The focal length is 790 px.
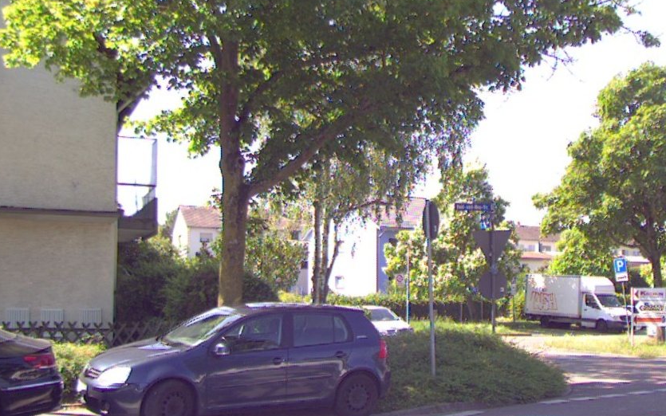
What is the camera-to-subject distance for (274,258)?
2505cm

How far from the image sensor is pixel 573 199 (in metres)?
28.2

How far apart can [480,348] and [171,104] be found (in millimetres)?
7757

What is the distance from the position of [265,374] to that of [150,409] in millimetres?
1460

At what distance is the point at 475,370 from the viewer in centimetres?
1235

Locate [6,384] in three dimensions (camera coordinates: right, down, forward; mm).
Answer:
(-3531, 1844, 8406)

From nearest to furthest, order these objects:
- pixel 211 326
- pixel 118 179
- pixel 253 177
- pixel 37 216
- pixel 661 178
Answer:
pixel 211 326 → pixel 253 177 → pixel 37 216 → pixel 118 179 → pixel 661 178

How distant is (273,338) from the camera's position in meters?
10.2

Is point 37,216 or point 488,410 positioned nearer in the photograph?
point 488,410

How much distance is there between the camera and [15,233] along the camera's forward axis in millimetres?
17692

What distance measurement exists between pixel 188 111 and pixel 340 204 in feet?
27.0

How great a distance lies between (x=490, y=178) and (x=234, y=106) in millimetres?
34422

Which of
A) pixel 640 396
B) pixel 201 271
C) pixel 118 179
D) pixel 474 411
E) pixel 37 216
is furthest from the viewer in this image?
pixel 118 179

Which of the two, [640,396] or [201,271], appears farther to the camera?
[201,271]

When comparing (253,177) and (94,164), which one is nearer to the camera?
(253,177)

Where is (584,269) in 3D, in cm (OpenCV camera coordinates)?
(1458, 348, 4520)

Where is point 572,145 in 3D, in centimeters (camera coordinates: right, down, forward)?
(855, -211, 2825)

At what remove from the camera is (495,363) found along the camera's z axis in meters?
12.7

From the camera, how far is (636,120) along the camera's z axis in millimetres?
26959

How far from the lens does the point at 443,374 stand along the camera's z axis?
11.6 m

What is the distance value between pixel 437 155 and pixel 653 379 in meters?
9.91

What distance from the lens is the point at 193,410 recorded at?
32.1 ft

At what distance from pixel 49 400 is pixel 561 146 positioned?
2353cm
